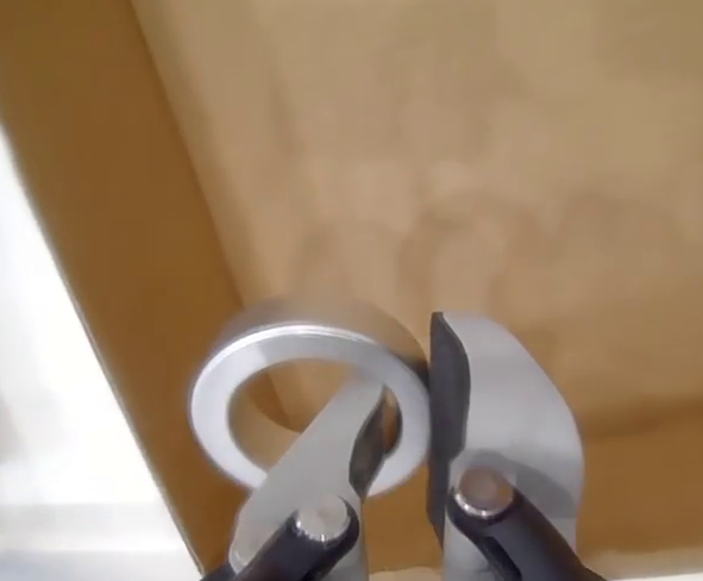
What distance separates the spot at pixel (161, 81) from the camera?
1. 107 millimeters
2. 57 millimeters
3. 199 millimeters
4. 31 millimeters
3.
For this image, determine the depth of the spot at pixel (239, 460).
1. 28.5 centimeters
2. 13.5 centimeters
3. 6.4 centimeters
2.
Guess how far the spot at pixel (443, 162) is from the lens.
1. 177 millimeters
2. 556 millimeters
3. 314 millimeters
1.
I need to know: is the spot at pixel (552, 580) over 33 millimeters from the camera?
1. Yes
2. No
1.
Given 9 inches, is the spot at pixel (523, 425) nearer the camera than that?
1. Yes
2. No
1.
